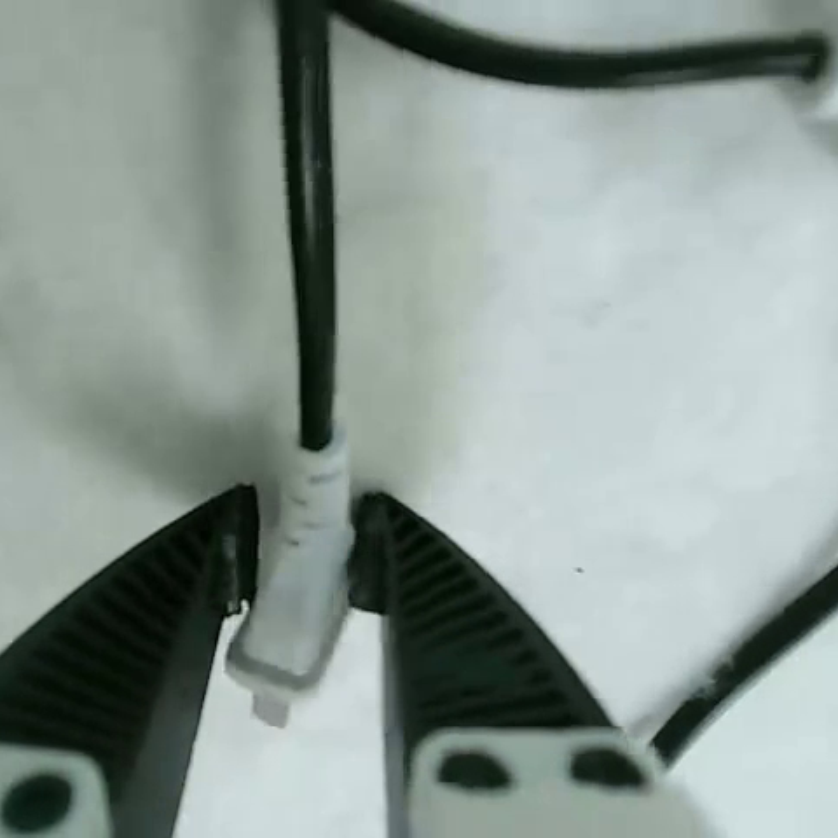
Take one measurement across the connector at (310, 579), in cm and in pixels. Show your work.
Real span ≈ 1.3 cm
Edges: (265, 565), (346, 590)
Apparent span = √((346 − 265)² + (590 − 565)²) = 85 px
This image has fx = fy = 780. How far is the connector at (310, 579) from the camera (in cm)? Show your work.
Depth = focal length × real span ÷ apparent span = 780 × 1.3 ÷ 85 = 11.9 cm
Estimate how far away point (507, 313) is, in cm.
11.4
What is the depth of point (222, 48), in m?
0.098
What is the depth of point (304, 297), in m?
0.104
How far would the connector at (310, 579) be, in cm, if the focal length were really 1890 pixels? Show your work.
Depth = focal length × real span ÷ apparent span = 1890 × 1.3 ÷ 85 = 28.9 cm
